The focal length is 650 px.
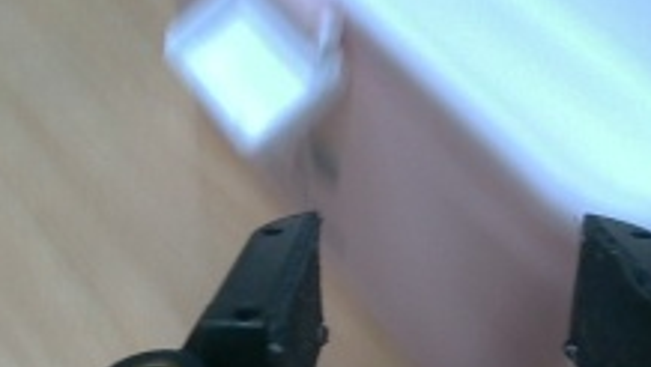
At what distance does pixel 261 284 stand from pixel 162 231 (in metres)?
0.195

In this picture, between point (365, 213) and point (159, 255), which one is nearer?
point (365, 213)

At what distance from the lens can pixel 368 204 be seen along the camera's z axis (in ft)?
0.660

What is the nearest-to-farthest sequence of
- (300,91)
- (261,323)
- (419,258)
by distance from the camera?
(261,323)
(300,91)
(419,258)

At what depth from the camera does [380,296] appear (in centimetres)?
22.9

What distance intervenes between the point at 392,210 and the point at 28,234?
0.514 feet

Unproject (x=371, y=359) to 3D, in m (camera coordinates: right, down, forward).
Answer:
(0.018, 0.065, 0.235)

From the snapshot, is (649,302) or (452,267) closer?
(649,302)

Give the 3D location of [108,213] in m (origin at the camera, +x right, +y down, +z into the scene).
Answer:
(-0.087, 0.013, 0.274)

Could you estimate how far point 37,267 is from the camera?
25.7 centimetres

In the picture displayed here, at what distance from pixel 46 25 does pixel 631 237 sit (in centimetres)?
32.8

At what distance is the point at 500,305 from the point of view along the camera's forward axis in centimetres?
16.7

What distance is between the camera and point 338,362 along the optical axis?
234 millimetres

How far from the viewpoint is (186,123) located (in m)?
0.309

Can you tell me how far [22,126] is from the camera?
30.3 centimetres

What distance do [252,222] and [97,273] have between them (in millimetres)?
63

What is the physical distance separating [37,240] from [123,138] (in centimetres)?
6.0

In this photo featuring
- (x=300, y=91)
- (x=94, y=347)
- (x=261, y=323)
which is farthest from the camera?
(x=94, y=347)

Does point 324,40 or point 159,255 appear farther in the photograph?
point 159,255

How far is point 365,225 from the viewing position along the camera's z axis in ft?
0.694

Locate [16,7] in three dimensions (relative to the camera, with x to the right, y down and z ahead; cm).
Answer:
(-15.6, -8.9, 35.5)

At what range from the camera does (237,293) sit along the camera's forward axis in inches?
3.17

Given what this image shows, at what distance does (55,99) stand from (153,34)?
0.062 m
